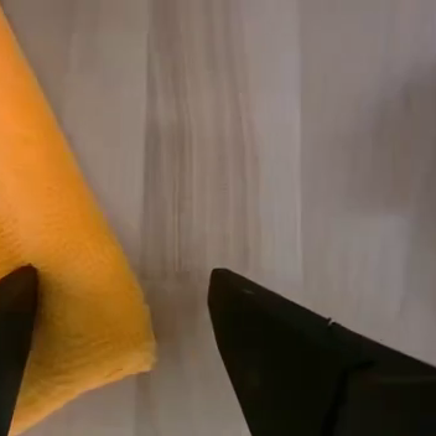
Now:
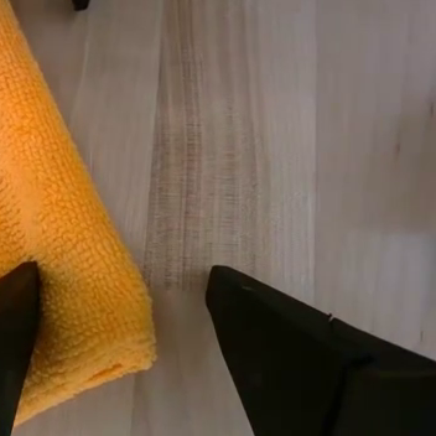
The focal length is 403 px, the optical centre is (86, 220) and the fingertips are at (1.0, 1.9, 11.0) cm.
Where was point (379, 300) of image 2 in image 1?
[360, 284]
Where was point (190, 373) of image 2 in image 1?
[191, 367]
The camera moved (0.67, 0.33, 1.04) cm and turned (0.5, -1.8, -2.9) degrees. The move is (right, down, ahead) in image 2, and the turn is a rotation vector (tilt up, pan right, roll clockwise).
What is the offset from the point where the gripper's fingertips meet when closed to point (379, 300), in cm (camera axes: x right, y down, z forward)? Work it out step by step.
In image 1: (360, 284)
Lens distortion: small
Without the rotation = (360, 284) rotated by (-0.5, 1.8, 2.9) degrees = (376, 304)
Shift in y = 304 - 300 = 4 px, too small to triangulate
Depth by eye ≈ 10.2 cm
Right of the camera = (x - centre x) × depth / focal length = (379 - 86) × 10.2 / 403 = 7.4 cm
Down from the camera = (y - centre y) × depth / focal length = (300 - 220) × 10.2 / 403 = 2.0 cm
From the fingertips = (right, down, depth) - fingertips = (7.4, 2.0, 10.2) - (1.0, 1.9, 11.0) = (6.4, 0.1, -0.8) cm
Between the fingers? no
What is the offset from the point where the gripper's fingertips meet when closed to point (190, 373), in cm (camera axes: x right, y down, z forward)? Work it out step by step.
In image 1: (191, 367)
Lens distortion: small
Without the rotation = (191, 367) rotated by (-0.5, 1.8, 2.9) degrees = (197, 378)
Shift in x = 197 - 190 = 7 px, too small to triangulate
Depth by eye ≈ 10.4 cm
Right of the camera = (x - centre x) × depth / focal length = (190 - 86) × 10.4 / 403 = 2.7 cm
Down from the camera = (y - centre y) × depth / focal length = (373 - 220) × 10.4 / 403 = 3.9 cm
From the fingertips = (right, down, depth) - fingertips = (2.7, 3.9, 10.4) - (1.0, 1.9, 11.0) = (1.7, 2.0, -0.6) cm
Between the fingers? maybe
